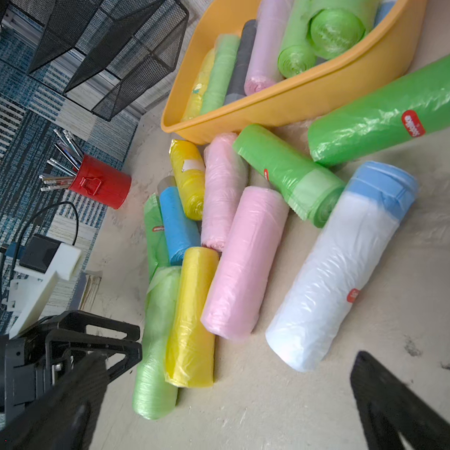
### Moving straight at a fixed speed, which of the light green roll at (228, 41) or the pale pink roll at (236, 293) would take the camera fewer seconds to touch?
the pale pink roll

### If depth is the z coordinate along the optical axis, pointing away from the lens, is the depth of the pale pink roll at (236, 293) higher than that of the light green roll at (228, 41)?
no

